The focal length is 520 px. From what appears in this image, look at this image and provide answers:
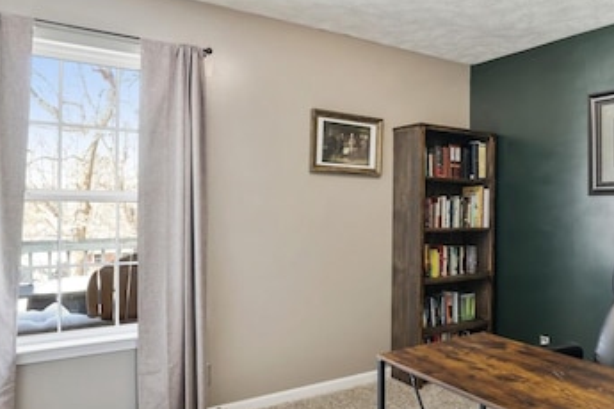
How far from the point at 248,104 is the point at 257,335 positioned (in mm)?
1408

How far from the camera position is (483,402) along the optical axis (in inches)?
54.0

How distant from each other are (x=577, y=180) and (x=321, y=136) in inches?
67.8

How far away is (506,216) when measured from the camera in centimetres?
377

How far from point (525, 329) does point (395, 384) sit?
1.02 m

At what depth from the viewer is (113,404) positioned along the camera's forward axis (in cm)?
296

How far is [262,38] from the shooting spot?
10.9 feet

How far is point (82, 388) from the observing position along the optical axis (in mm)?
2898

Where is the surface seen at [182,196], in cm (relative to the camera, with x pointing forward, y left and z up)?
(297, 64, 4)

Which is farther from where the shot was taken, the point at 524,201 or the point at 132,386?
the point at 524,201

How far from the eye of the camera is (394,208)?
12.4 ft

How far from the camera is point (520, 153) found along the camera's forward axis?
11.9ft

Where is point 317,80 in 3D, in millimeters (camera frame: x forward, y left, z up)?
(3497, -93, 809)

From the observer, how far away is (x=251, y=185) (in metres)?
3.29

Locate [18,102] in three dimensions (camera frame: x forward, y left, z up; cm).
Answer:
(272, 130, 47)

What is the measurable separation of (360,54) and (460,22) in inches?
29.7

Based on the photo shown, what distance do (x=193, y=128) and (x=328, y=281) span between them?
1.31 meters

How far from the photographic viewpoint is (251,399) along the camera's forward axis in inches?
129

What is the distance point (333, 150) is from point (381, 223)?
25.2 inches

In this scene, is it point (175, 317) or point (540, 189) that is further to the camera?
point (540, 189)
